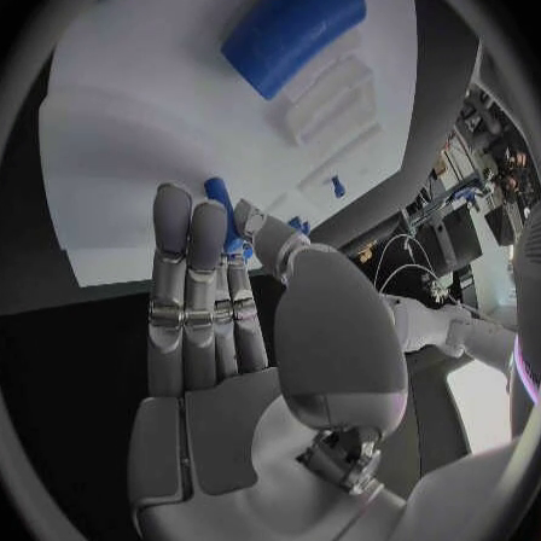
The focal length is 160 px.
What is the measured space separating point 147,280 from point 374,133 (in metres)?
0.351

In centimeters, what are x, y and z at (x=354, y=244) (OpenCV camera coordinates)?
(74.6, -18.7, 132.6)

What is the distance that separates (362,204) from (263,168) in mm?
284

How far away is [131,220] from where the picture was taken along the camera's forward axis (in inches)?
4.39

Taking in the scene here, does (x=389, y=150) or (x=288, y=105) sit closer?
(x=288, y=105)

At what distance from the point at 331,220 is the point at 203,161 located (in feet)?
0.977

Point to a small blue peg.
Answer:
[227,205]

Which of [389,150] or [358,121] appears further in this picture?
[389,150]

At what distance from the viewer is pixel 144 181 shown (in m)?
0.092

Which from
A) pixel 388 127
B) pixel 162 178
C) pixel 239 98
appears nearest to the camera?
pixel 239 98

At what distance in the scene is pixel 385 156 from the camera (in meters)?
0.172

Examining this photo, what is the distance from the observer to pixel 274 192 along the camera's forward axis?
0.176 m

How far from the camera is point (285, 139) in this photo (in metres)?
0.117

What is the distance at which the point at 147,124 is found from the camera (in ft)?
0.209

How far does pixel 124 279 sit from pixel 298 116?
0.885 ft

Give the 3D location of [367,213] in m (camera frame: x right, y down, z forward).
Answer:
(0.265, -0.126, 0.388)

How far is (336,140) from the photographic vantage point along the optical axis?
0.131m

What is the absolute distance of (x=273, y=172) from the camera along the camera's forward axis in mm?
146
